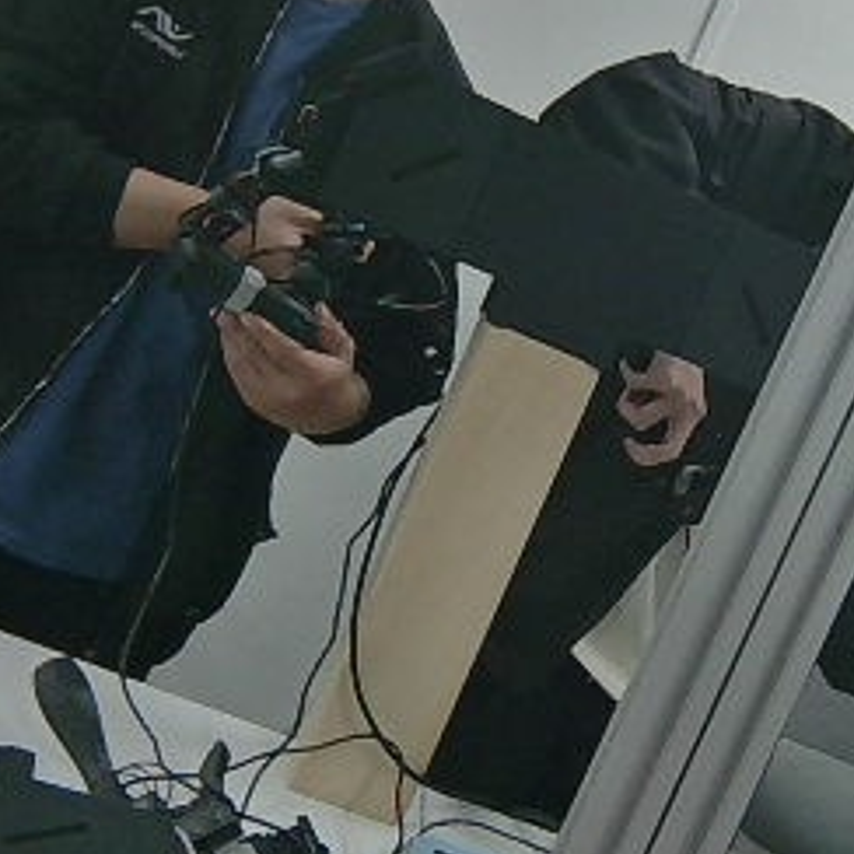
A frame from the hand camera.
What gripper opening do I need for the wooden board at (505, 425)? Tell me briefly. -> It measures about 97 millimetres.
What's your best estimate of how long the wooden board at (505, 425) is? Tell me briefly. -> 390 millimetres.
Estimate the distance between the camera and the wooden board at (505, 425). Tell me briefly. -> Maybe 1241 millimetres.
